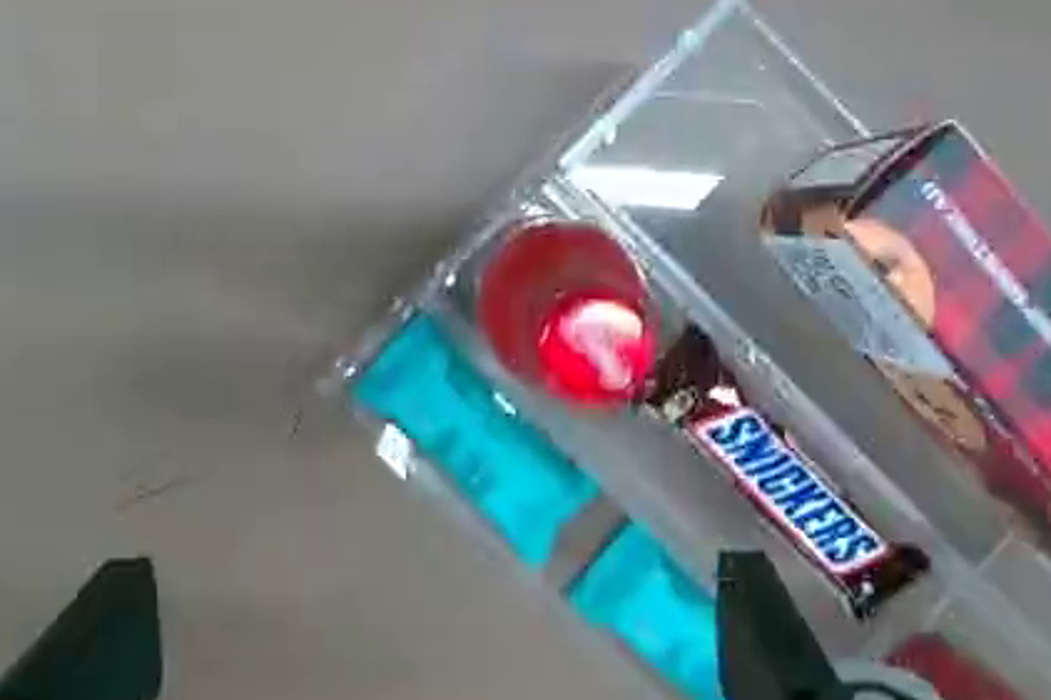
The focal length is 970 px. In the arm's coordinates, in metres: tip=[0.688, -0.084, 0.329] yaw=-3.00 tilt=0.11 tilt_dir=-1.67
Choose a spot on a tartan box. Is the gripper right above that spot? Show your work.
Tartan box: at (1002, 350)
Going straight down, the gripper lands at: (467, 333)
Gap right in the picture: about 0.139 m
Gap up in the picture: about 0.020 m
Picture right, in the arm's axes = (cos(yaw), sin(yaw)) = (cos(-3.00), sin(-3.00)) = (-0.990, -0.141)
Picture up, in the arm's axes = (-sin(yaw), cos(yaw)) = (0.141, -0.990)
Move = gap right * picture right + gap up * picture up = 0.139 * (-0.990, -0.141) + 0.020 * (0.141, -0.990) = (-0.135, -0.039) m
Target = tip + move = (0.688, -0.084) + (-0.135, -0.039) = (0.553, -0.123) m
Length of the move = sqrt((-0.135)^2 + (-0.039)^2) = 0.141 m
Lined up (within 0.02 m)? 0.141 >= 0.02, so no
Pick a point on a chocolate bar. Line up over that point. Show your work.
Chocolate bar: at (691, 392)
Going straight down, the gripper lands at: (467, 333)
Gap right in the picture: about 0.091 m
Gap up in the picture: about -0.017 m
Picture right, in the arm's axes = (cos(yaw), sin(yaw)) = (cos(-3.00), sin(-3.00)) = (-0.990, -0.141)
Picture up, in the arm's axes = (-sin(yaw), cos(yaw)) = (0.141, -0.990)
Move = gap right * picture right + gap up * picture up = 0.091 * (-0.990, -0.141) + (-0.017) * (0.141, -0.990) = (-0.092, 0.004) m
Target = tip + move = (0.688, -0.084) + (-0.092, 0.004) = (0.596, -0.080) m
Length of the move = sqrt((-0.092)^2 + 0.004^2) = 0.092 m
Lined up already (within 0.02 m)? 0.092 >= 0.02, so no
